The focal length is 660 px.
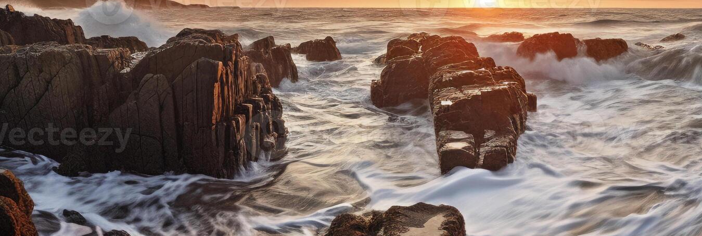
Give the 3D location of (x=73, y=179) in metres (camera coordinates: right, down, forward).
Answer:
(-3.67, 0.85, 9.88)

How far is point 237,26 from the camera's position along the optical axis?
56.7 metres

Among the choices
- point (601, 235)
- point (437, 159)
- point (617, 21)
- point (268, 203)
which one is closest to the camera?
point (601, 235)

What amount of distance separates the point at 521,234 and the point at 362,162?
157 inches

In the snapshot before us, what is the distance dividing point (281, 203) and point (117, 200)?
2026mm

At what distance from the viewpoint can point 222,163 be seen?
10129mm

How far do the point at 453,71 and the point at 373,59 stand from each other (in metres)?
12.5

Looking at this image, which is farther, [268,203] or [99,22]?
[99,22]

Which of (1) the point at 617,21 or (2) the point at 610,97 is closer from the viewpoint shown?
(2) the point at 610,97

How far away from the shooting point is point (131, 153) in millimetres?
10164

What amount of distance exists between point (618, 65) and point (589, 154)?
13.0m

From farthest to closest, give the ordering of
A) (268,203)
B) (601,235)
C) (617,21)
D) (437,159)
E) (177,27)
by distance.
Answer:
(617,21), (177,27), (437,159), (268,203), (601,235)

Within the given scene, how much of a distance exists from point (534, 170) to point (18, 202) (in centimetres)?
663

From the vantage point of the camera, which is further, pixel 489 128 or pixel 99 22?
pixel 99 22

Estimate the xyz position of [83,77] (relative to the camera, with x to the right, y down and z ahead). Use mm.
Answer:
(-3734, -577, 10401)

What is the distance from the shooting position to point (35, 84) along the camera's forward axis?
10.6 meters

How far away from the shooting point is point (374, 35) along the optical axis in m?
42.7

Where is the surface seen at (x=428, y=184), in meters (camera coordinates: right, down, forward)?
(1.16, 0.97, 9.58)

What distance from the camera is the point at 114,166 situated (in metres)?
10.2

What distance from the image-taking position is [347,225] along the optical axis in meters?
7.48

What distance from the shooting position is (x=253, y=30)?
47.1 metres

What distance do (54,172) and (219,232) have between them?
3254mm

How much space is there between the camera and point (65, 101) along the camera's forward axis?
10.4m
